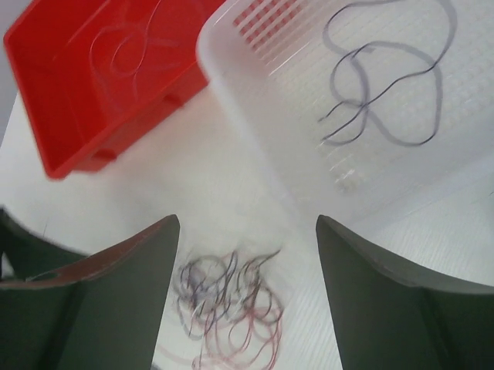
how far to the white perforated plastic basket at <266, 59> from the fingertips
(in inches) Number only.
11.4
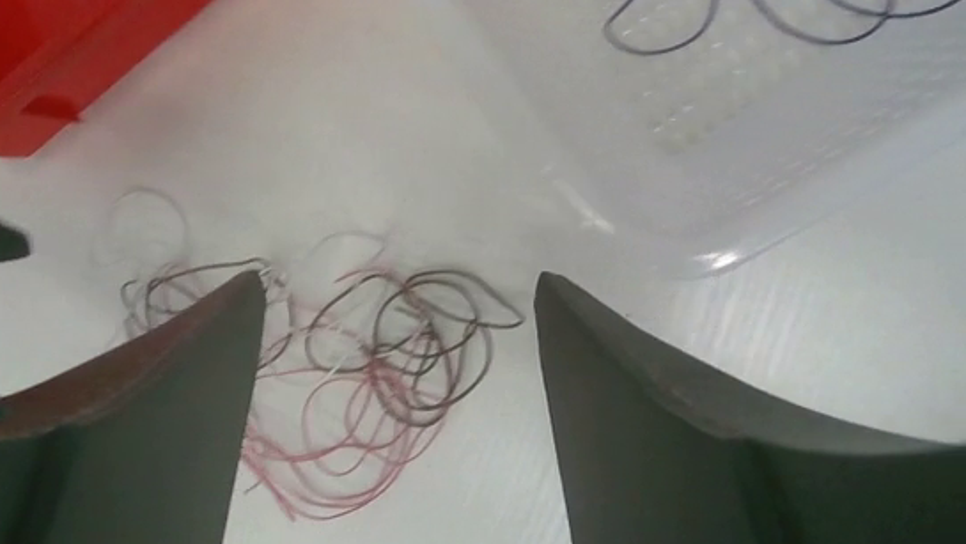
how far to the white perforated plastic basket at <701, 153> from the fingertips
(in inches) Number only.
9.6
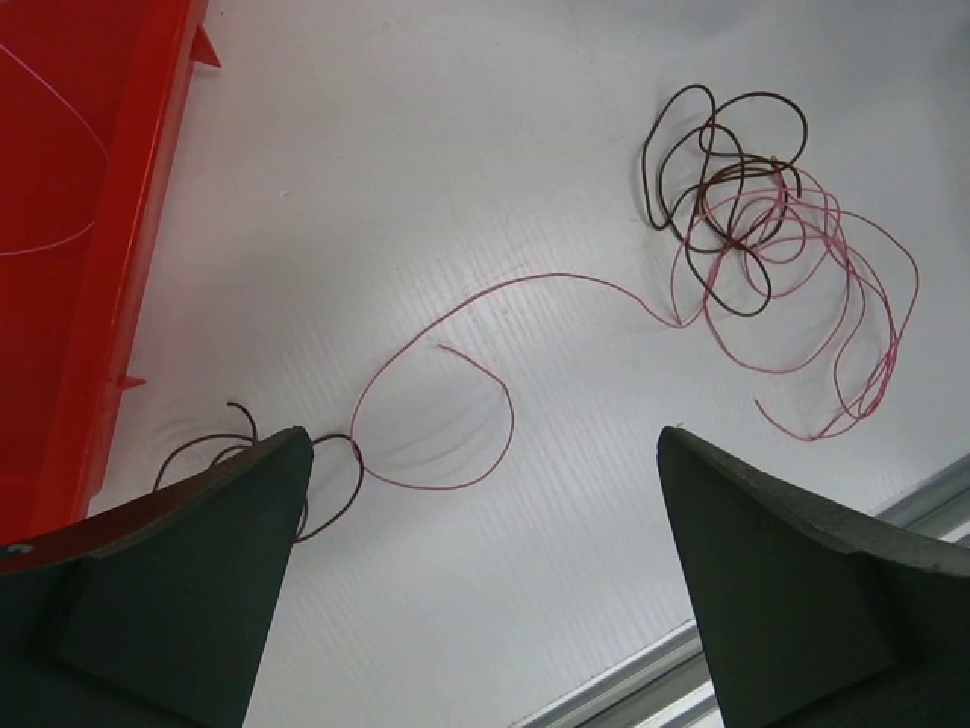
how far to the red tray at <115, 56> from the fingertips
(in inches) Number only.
9.6
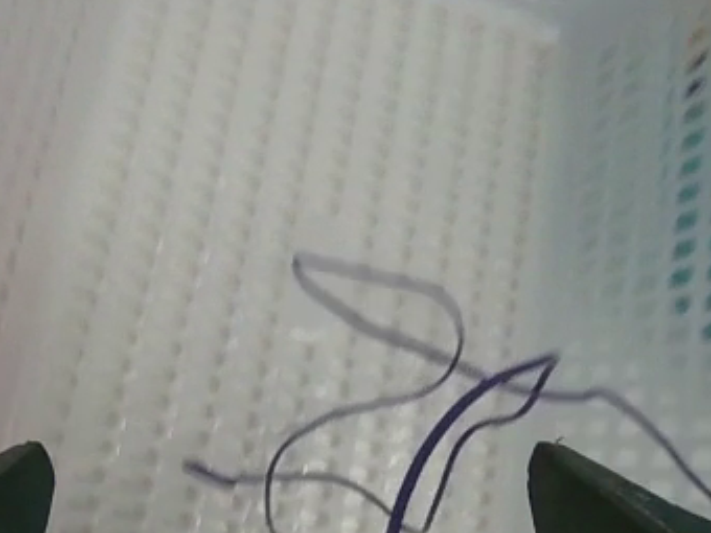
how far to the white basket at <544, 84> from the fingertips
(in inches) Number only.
10.1
